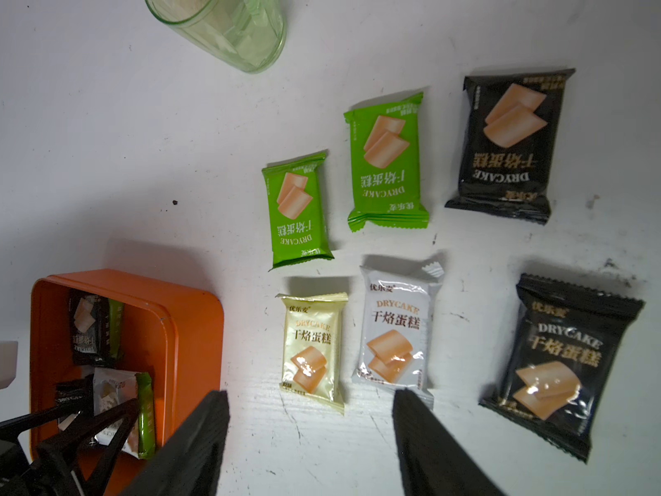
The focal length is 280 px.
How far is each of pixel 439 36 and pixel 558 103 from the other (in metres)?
0.08

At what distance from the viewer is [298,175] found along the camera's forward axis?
206 mm

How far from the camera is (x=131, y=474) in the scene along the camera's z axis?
0.26m

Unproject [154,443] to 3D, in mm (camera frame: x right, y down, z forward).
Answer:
(-176, 181, 263)

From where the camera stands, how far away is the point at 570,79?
0.17 m

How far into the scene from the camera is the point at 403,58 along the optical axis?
19.6 cm

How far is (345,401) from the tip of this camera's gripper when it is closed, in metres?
0.14

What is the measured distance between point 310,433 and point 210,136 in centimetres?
25.5

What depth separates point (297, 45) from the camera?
0.716 ft

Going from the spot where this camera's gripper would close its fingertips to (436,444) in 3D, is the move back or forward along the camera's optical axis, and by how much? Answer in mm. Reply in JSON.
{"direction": "back", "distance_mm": 23}

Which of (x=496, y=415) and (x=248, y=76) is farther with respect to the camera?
(x=248, y=76)

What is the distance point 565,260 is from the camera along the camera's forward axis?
17.5 cm

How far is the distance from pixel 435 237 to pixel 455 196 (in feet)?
0.09

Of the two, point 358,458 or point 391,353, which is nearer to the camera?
point 391,353

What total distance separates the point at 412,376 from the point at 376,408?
0.144 ft

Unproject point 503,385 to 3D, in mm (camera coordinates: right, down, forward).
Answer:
(102, 76, 175)

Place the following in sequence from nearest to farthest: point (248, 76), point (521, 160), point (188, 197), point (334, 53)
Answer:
1. point (521, 160)
2. point (334, 53)
3. point (248, 76)
4. point (188, 197)

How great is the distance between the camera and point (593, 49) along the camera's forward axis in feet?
0.55

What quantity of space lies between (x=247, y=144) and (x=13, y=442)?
270mm

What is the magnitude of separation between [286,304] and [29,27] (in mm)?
485

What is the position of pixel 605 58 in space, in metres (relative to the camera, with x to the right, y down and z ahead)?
(0.150, -0.097, 0.166)

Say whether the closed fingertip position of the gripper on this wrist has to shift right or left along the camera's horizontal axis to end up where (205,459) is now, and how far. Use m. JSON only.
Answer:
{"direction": "left", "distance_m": 0.027}

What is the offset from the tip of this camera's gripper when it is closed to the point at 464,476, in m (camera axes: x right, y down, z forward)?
(0.037, -0.004, -0.032)

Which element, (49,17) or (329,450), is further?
(49,17)

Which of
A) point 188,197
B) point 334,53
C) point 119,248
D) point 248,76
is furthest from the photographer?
point 119,248

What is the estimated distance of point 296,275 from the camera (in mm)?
225

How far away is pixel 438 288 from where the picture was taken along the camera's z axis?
0.612 feet
